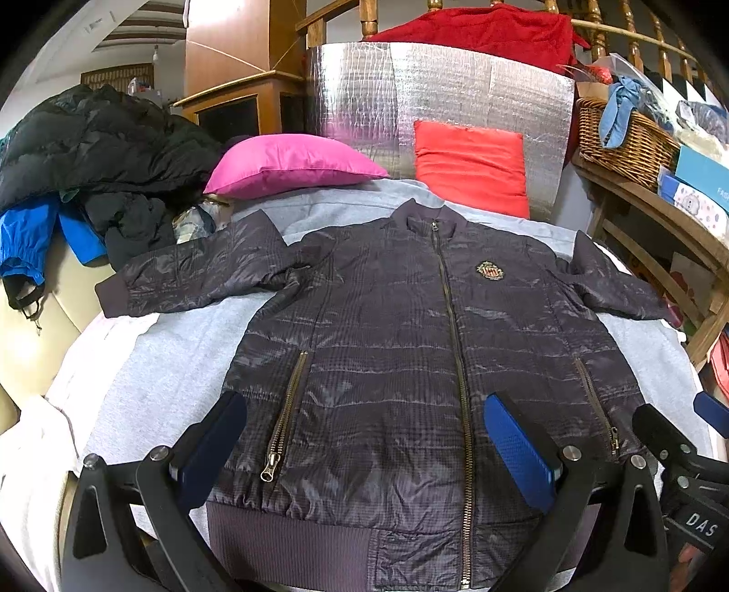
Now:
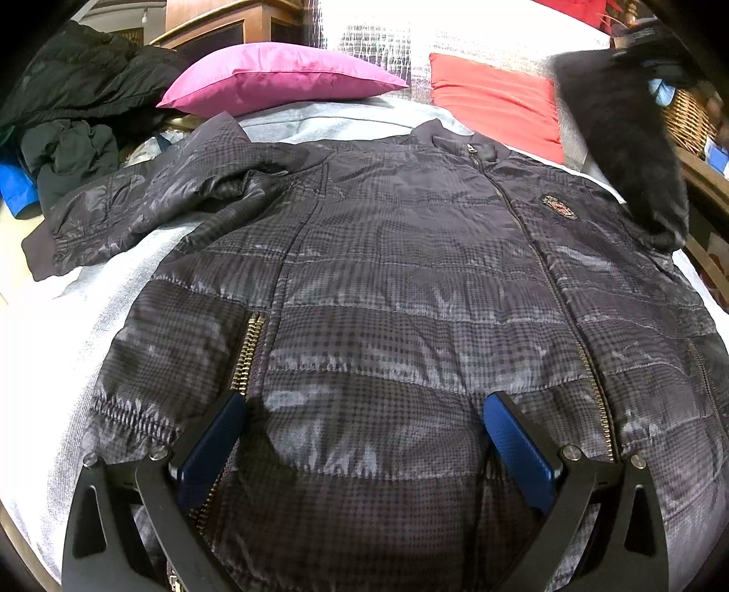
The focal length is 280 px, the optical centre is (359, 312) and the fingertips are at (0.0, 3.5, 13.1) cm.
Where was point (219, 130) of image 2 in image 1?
[263, 233]
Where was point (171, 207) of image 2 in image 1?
[241, 287]
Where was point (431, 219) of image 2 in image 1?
[391, 297]
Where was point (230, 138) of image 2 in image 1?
[272, 241]
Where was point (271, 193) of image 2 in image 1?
[302, 282]
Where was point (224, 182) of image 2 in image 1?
[275, 275]
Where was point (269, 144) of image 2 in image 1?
[297, 248]
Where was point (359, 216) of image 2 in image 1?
[351, 298]
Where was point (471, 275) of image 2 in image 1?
[403, 329]
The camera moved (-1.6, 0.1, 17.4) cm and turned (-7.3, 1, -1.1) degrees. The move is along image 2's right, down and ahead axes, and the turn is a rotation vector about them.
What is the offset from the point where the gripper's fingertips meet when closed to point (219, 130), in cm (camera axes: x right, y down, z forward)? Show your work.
In image 1: (263, 233)
Lens distortion: too large to triangulate
Depth ≈ 20.7 cm
Right of the camera ≈ -13.9 cm
Down from the camera ≈ -17.9 cm
From the fingertips = (right, down, depth) - fingertips = (-13.9, -17.9, 20.7) - (0.0, 3.5, 13.1) = (-13.9, -21.4, 7.6) cm
Between the fingers? no
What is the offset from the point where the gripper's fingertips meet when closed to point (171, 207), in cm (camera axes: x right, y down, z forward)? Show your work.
In image 1: (241, 287)
Lens distortion: too large to triangulate
Depth ≈ 17.7 cm
Right of the camera ≈ -15.3 cm
Down from the camera ≈ -8.5 cm
From the fingertips = (right, down, depth) - fingertips = (-15.3, -8.5, 17.7) - (0.0, 3.5, 13.1) = (-15.3, -12.0, 4.6) cm
Between the fingers? no
